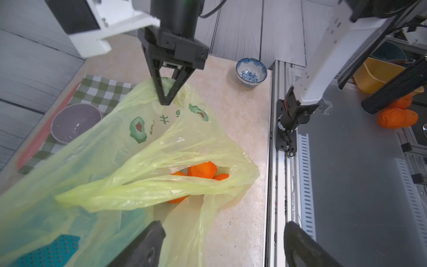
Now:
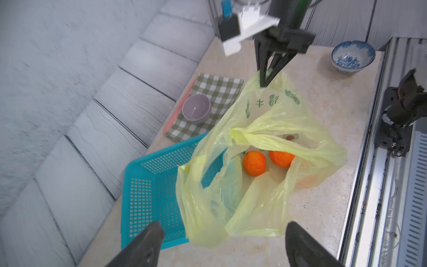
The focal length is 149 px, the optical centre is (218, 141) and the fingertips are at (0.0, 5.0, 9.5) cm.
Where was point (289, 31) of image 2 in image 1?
[171, 36]
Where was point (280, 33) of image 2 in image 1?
[159, 37]
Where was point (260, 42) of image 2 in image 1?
[144, 47]
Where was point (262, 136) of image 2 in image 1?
[147, 182]
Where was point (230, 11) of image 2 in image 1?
out of view
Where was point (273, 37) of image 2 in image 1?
[155, 42]
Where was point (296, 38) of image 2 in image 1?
[183, 47]
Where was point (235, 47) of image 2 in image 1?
[98, 46]
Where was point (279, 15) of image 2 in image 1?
[159, 16]
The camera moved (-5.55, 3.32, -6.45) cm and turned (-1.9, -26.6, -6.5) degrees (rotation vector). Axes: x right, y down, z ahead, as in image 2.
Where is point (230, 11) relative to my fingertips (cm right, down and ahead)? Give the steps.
Same point in image 1: out of view, so can't triangulate
Depth by eye: about 21.1 cm
Right of the camera: about 1.7 cm
Down from the camera: about -17.2 cm
Offset = (right, down, depth) - fingertips = (1.7, -17.2, 21.1) - (0.0, 5.0, 9.5) = (1.7, -22.2, 11.6) cm
Would the fingertips close on that exact spot? no
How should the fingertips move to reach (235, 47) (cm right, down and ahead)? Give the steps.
Same point in image 1: (98, 46)
Lens distortion: small
With the camera's turn undone = (98, 46) rotated by (1.9, 26.6, 6.5) degrees = (193, 51)
Shift in x = 193 - 235 = -42 px
Pixels from centre = 193 - 218 = -25 px
Depth = (focal length * move right - pixels from centre * move ahead) / shift = (149 * (-5.55) - (-25) * (-6.45)) / (-42) = (-826.95 - 161.25) / (-42) = -988.2 / (-42) = 23.5 cm
Right of the camera: about 2.7 cm
Down from the camera: about -13.9 cm
Offset = (right, down, depth) - fingertips = (2.7, -13.9, 23.5) - (0.0, 5.0, 9.5) = (2.7, -18.9, 14.0) cm
Would the fingertips close on that exact spot? no
